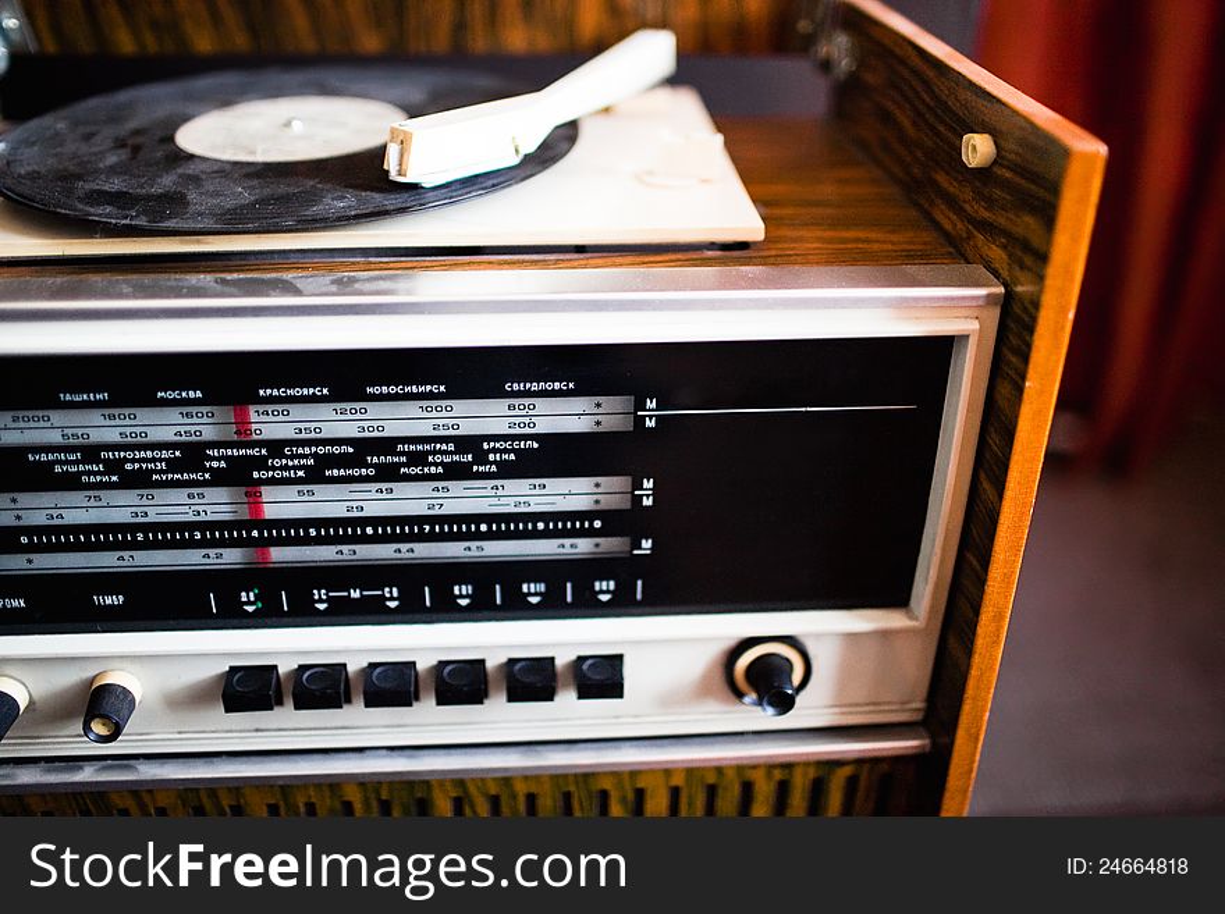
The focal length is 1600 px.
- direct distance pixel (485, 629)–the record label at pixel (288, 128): 23.1 centimeters
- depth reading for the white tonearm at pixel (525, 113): 63.1 centimeters
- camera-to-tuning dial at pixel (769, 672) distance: 64.2 centimeters
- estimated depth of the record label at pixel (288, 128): 68.6 centimeters
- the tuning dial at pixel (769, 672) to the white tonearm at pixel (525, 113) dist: 24.2 centimeters
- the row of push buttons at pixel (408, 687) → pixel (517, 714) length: 5.2 centimeters
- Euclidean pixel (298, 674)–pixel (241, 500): 7.8 centimeters
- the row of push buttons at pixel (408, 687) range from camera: 64.0 centimeters
